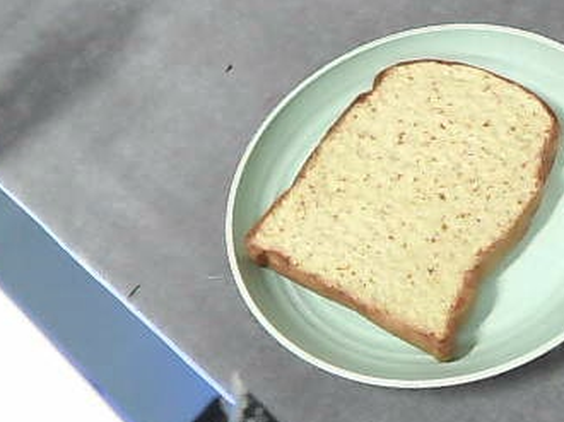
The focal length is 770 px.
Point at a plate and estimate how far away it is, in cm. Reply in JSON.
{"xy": [551, 286], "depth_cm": 34.7}
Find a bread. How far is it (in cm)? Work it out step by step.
Location: (421, 185)
Opposite edges: (323, 136), (513, 245)
Size in pixels = sqrt((513 - 323)^2 + (245 - 136)^2) = 219 px
Real size: about 11.1 cm
Depth = focal length * real size / size in pixels = 770 * 11.1 / 219 = 39.0 cm
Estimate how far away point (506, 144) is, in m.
0.367
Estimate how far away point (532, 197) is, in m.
0.351
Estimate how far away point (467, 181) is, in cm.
36.5
